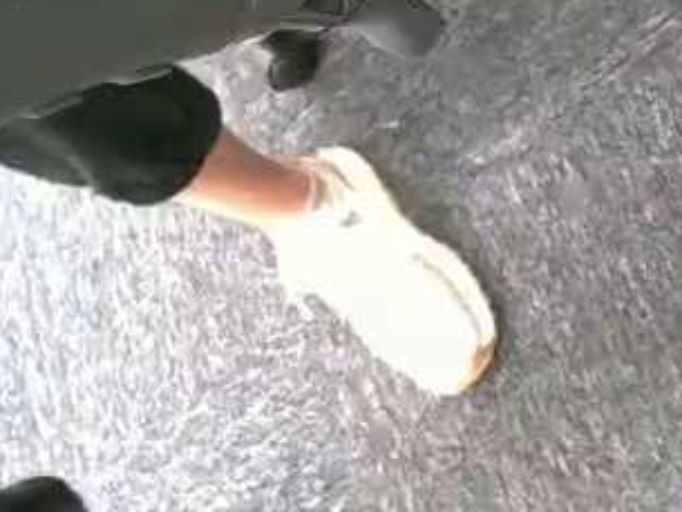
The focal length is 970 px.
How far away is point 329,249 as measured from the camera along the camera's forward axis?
31.11 inches

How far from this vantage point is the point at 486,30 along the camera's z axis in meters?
0.76

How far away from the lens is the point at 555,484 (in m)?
0.70

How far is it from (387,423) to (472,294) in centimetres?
14.5

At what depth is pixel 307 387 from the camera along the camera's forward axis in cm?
88.7

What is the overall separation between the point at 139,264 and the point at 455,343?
44.1 centimetres

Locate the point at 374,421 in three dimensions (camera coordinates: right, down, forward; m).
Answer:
(0.031, 0.139, 0.829)

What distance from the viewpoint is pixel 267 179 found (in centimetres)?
75.3

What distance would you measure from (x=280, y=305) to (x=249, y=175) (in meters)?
0.20

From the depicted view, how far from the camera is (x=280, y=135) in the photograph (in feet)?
3.04

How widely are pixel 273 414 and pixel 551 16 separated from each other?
1.438 ft

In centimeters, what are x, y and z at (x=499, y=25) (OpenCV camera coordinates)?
(12.5, -18.1, 75.0)

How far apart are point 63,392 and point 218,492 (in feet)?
0.89

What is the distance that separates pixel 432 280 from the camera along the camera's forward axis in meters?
0.75

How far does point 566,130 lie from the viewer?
0.70 m

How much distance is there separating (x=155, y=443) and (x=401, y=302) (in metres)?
0.39

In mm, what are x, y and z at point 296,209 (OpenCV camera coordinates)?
(-31, -36, 773)

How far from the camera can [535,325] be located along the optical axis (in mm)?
715
